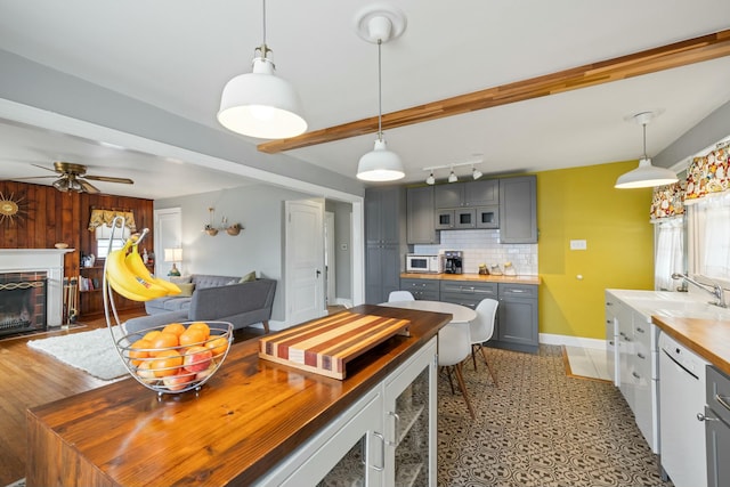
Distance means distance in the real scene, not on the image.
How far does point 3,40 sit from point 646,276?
5.99 meters

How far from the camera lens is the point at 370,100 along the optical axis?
2387mm

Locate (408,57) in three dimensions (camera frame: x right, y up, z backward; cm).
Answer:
(26, 108, -186)

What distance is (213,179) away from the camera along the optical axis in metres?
4.92

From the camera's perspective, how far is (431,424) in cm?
159

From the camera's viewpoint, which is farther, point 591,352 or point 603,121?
point 591,352

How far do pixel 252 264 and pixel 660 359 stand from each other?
16.5ft

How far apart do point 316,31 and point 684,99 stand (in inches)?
106

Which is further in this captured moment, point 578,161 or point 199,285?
point 199,285

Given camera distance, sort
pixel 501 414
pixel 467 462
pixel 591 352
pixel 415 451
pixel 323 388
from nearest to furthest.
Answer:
1. pixel 323 388
2. pixel 415 451
3. pixel 467 462
4. pixel 501 414
5. pixel 591 352

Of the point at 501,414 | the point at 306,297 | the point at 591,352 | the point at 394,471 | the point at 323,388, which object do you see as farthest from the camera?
the point at 306,297

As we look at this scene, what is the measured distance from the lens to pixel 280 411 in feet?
2.58

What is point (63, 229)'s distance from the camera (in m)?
5.89

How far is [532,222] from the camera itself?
4.22m

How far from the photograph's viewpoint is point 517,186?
14.1 ft

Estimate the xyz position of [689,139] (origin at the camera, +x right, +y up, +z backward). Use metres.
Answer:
(2.96, 0.95, -2.90)

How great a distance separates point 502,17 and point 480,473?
2525 mm

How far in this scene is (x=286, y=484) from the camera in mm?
691

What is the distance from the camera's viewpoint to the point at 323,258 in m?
5.74

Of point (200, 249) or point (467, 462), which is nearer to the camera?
point (467, 462)

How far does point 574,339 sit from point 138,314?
760cm

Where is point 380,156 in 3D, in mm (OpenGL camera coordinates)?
(80, 452, -1661)

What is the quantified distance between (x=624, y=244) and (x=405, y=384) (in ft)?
13.6
